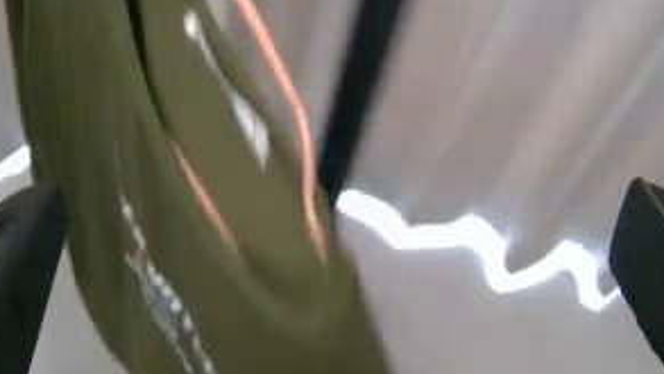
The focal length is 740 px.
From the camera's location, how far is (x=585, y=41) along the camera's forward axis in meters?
1.102

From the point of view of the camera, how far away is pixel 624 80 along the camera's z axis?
1157 millimetres

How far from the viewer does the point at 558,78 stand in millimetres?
1164

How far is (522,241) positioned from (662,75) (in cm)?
48.3

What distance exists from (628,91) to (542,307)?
482 millimetres

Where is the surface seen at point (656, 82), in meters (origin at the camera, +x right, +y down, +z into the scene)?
(0.496, -0.160, 1.158)

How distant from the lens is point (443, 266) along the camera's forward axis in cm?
146.8

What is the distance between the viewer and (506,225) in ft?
4.885

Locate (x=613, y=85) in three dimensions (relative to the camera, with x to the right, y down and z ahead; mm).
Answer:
(434, -158, 1167)

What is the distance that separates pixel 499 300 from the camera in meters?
1.446

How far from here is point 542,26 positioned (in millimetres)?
1085

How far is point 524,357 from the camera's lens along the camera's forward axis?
138.6 cm

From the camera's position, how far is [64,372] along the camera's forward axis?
1.168 metres

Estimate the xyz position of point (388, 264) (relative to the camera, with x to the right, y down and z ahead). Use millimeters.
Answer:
(110, 151, 1447)
